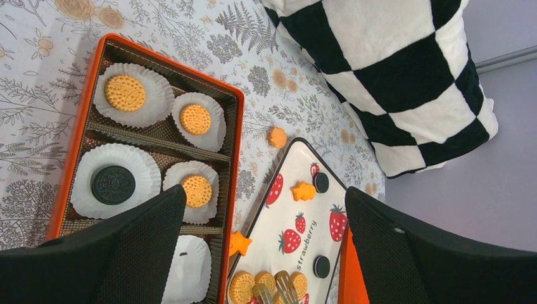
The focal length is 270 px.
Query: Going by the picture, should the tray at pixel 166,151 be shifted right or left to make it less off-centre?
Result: right
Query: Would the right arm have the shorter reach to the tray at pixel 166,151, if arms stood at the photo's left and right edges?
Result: no
